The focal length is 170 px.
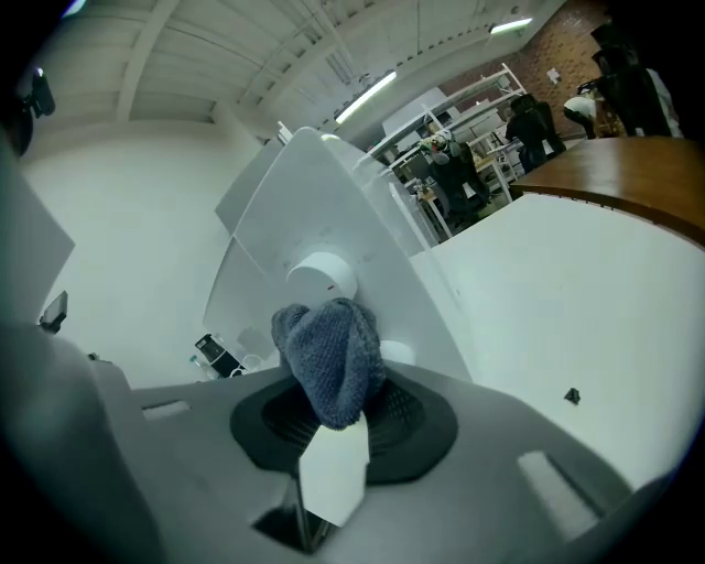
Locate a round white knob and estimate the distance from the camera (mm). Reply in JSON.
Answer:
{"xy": [323, 275], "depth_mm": 94}

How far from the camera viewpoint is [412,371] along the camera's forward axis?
8.1cm

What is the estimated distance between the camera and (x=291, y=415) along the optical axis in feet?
0.22

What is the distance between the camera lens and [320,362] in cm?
6.9

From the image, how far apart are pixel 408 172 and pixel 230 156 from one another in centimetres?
238.7

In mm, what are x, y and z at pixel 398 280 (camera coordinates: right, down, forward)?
(29, 1, 104)

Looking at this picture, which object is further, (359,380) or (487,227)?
(487,227)

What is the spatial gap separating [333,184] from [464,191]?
191.6 centimetres

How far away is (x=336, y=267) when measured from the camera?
0.10 meters

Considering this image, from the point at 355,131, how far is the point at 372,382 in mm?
3874

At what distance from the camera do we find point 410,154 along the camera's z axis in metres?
2.19

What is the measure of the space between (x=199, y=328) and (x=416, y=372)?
84.0 centimetres

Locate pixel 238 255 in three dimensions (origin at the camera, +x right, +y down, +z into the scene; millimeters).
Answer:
(-102, -21, 133)

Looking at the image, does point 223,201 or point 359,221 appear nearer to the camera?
point 359,221

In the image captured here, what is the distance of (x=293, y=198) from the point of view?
86 millimetres

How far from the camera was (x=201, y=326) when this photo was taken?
55.3 cm

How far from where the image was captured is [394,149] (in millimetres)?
2546

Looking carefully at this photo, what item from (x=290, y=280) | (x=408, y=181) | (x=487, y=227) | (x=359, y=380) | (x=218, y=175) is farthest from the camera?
(x=408, y=181)
